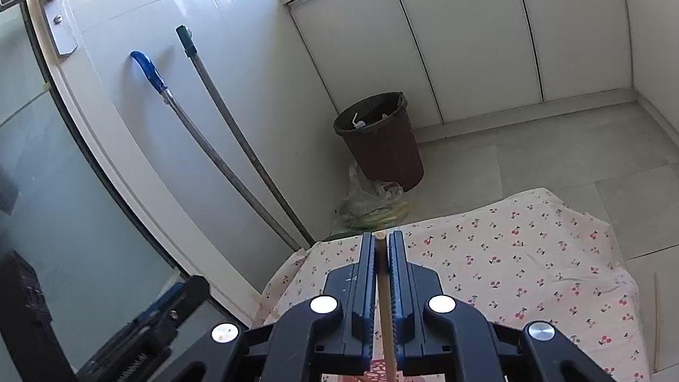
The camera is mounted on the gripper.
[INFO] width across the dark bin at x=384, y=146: 22 centimeters
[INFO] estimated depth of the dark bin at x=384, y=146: 101 centimeters
